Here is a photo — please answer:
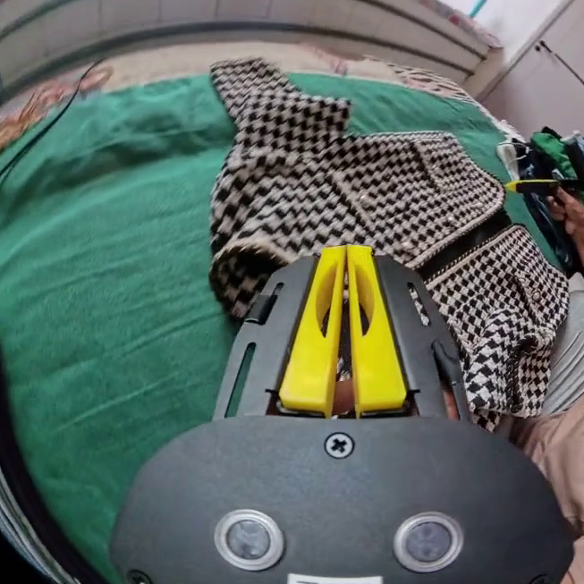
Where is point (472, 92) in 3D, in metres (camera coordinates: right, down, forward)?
(1.989, -2.274, 1.770)

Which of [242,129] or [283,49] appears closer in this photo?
[242,129]

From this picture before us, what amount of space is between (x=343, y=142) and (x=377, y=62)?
0.766 m

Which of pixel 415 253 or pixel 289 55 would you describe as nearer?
pixel 415 253

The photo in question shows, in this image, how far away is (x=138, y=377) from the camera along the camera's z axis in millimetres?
284

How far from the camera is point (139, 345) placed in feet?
0.969

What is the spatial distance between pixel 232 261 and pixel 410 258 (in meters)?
0.299

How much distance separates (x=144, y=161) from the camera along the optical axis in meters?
0.378

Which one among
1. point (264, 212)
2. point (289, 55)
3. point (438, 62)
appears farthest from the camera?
point (438, 62)

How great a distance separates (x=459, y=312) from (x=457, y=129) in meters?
0.760

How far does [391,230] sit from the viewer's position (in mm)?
421

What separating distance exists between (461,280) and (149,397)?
0.542 metres

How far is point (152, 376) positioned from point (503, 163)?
1238 mm

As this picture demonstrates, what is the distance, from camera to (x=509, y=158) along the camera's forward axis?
65.0 centimetres

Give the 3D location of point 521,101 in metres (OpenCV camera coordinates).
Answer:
(2.384, -2.003, 1.392)

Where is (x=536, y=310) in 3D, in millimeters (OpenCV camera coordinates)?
(567, 71, 413)

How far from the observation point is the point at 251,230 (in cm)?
32.2

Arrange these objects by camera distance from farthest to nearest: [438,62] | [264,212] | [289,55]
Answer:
[438,62]
[289,55]
[264,212]

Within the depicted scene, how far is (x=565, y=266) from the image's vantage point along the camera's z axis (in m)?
0.549

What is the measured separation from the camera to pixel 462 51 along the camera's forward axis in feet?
4.275

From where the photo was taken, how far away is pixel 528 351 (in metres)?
0.295

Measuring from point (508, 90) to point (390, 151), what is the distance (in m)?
2.939

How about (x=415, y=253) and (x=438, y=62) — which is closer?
(x=415, y=253)
